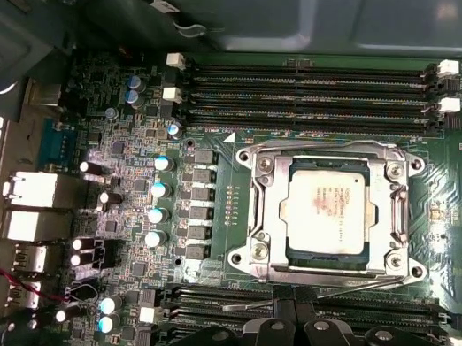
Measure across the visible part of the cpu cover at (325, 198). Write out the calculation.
Physical span ≈ 7.6 cm
Opposite edges: (324, 285), (326, 141)
Span in pixels = √((326 - 324)² + (285 - 141)²) = 144 px
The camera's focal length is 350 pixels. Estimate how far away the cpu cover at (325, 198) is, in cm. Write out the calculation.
Distance = focal length × physical span / span in pixels = 350 × 7.6 / 144 = 18.5 cm
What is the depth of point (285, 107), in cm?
19.9
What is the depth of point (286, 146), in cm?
19.3
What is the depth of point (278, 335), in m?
0.10
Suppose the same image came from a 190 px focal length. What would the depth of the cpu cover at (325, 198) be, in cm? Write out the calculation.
Distance = focal length × physical span / span in pixels = 190 × 7.6 / 144 = 10.0 cm
